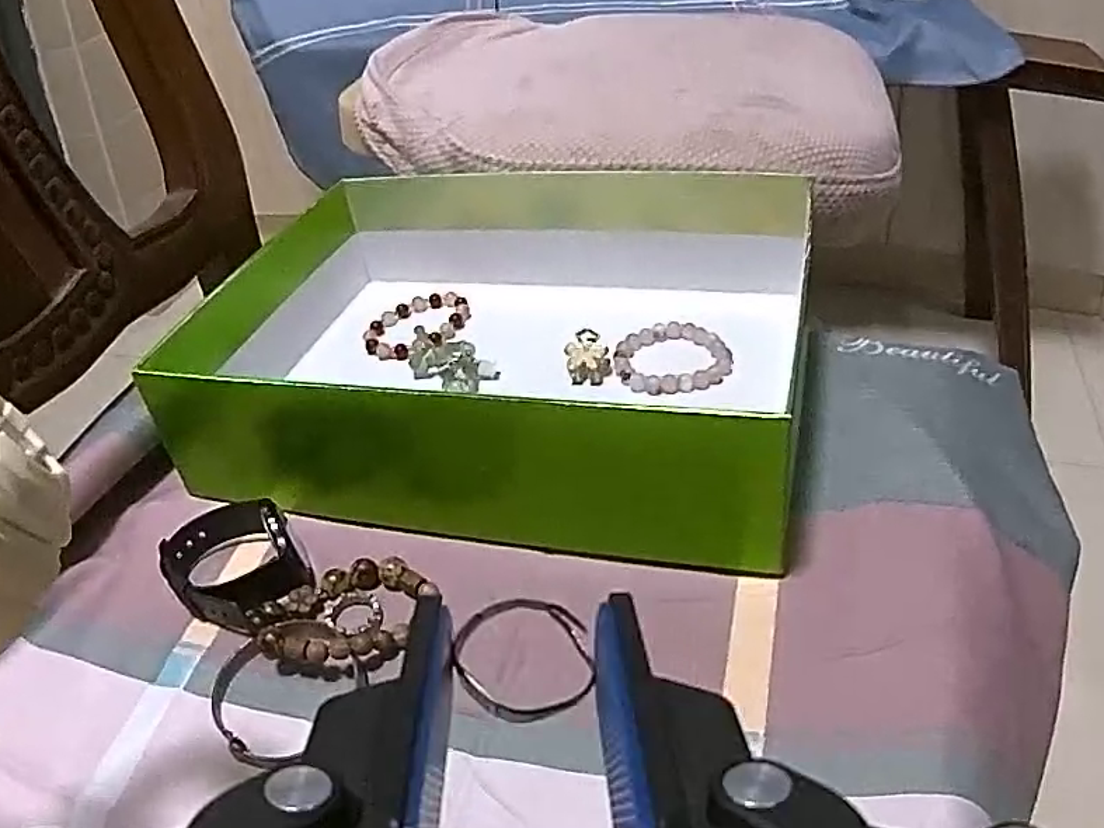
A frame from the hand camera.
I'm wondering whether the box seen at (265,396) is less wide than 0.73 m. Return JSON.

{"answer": true}

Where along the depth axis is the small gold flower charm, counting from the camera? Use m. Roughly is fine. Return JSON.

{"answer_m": 0.41}

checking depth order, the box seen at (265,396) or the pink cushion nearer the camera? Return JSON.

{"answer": "box"}

